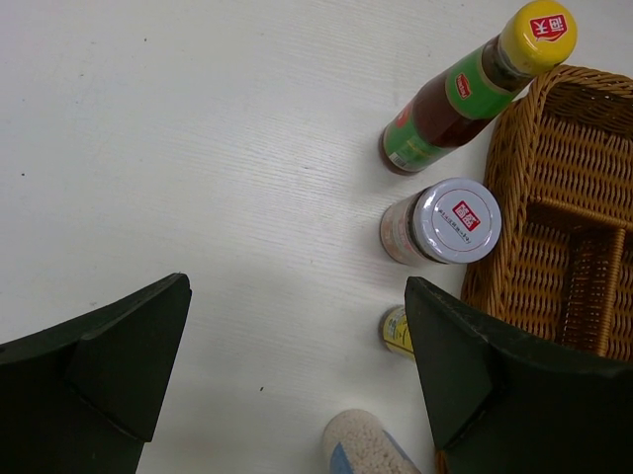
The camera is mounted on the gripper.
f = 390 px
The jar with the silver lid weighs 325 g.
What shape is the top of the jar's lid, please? Round, like a disc.
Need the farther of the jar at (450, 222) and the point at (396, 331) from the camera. The point at (396, 331) is the more distant one.
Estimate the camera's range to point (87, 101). Roughly 33.6 cm.
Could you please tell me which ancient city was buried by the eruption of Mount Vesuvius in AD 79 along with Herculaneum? Pompeii was buried by that eruption along with Herculaneum.
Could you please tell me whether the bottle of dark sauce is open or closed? The bottle is closed, with its cap on.
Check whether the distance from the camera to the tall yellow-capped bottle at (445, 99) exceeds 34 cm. no
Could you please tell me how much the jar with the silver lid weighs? The jar with the silver lid weighs 325 g.
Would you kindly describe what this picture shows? A black two-fingered gripper is above a white surface holding a sauce bottle, a jar, a small yellow item and a pale rounded object, with a brown woven basket on the right.
